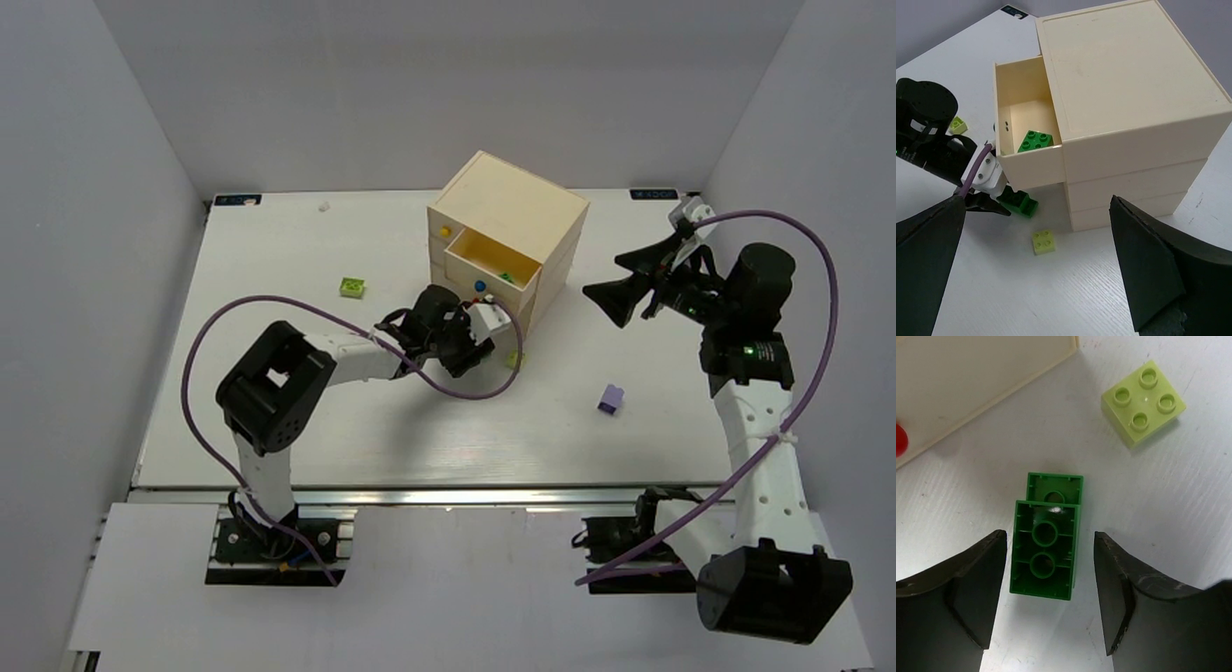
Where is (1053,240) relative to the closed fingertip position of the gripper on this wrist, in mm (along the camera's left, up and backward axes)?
(3, -96, -284)

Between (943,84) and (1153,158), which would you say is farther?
(943,84)

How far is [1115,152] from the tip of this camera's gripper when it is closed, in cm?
15.7

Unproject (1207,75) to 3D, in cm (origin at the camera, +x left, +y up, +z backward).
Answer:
(-15.0, 9.6, -29.5)

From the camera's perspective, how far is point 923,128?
1.003 ft

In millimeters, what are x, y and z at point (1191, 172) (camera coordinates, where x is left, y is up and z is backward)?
(-157, -6, -345)

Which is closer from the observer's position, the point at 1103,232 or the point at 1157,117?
the point at 1157,117

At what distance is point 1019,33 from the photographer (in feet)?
2.618

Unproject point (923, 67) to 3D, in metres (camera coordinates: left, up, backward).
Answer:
(0.396, 0.284, -0.751)

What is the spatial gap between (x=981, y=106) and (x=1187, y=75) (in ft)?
1.568

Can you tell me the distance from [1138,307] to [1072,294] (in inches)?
12.83

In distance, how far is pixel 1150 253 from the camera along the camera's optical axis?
3.74 inches

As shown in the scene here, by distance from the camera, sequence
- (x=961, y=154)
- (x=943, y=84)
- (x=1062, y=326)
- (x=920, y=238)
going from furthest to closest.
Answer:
(x=943, y=84) > (x=1062, y=326) > (x=961, y=154) > (x=920, y=238)

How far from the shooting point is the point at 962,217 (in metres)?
0.146

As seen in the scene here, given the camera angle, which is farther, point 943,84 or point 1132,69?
point 943,84

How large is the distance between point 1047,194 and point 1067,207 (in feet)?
0.147

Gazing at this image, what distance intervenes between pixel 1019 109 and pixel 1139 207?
228 millimetres

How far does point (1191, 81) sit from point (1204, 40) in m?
0.310

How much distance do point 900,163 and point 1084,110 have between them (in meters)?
0.472

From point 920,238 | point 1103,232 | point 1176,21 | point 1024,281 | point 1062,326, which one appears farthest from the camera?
point 1176,21

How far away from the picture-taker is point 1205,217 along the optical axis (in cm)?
45.6

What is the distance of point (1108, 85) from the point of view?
0.977 feet

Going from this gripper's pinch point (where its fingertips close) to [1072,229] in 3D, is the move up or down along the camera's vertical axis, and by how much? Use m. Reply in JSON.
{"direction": "down", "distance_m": 0.081}

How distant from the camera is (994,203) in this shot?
0.403 metres

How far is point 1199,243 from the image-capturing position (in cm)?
8.9

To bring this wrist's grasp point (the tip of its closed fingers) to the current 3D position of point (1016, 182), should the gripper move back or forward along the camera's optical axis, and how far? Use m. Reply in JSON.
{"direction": "forward", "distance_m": 0.154}

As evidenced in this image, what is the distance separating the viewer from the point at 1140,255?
0.105 metres
